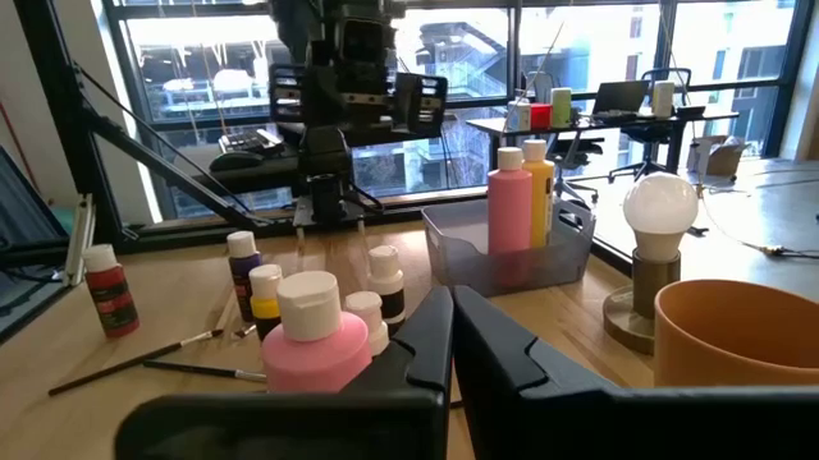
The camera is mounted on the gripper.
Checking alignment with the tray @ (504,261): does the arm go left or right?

right

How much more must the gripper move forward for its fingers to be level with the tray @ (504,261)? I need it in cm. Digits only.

34.5

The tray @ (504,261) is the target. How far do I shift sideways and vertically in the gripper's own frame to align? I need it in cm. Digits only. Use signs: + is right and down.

[8.8, 14.5]

